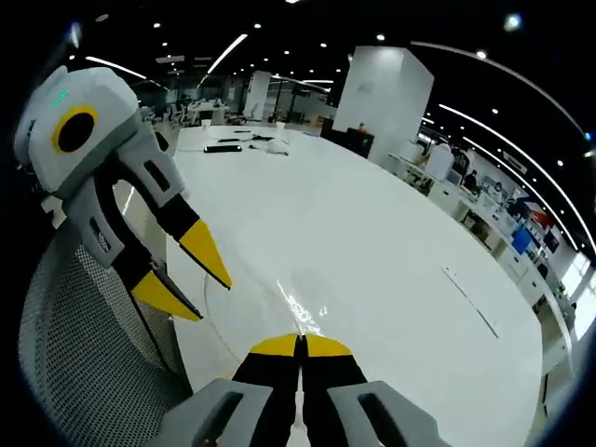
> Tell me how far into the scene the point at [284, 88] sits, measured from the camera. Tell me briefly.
The distance from the camera to the point at [284, 88] is 495.3 centimetres.
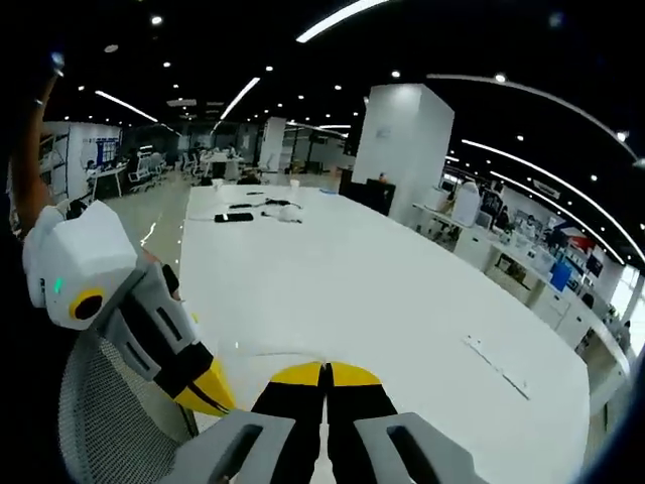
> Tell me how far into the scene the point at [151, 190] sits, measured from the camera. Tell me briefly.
The distance from the camera to the point at [151, 190] is 371.1 centimetres.
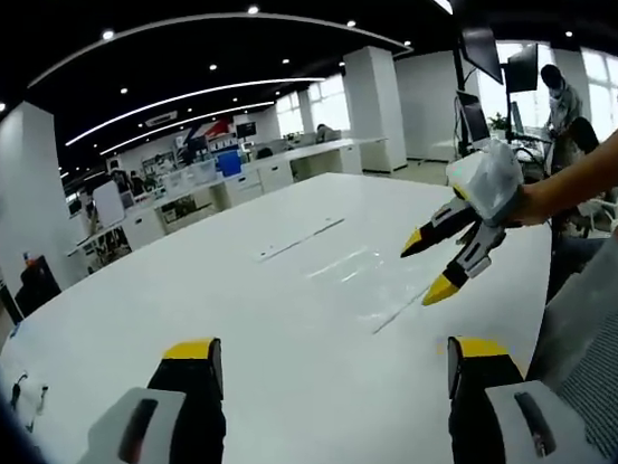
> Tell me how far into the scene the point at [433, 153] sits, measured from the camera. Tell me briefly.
The distance from the camera to the point at [433, 153] is 456.7 centimetres.
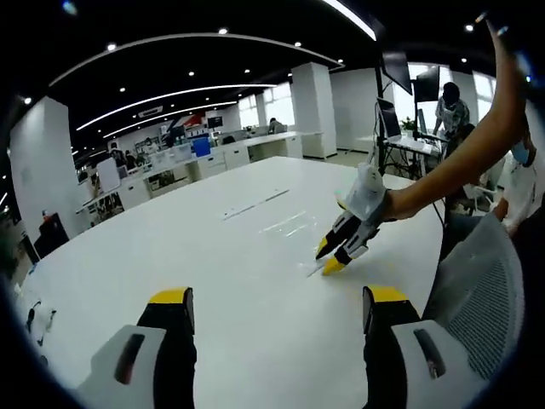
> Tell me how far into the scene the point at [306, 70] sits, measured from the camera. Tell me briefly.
The distance from the camera to the point at [306, 70] is 374.6 centimetres.
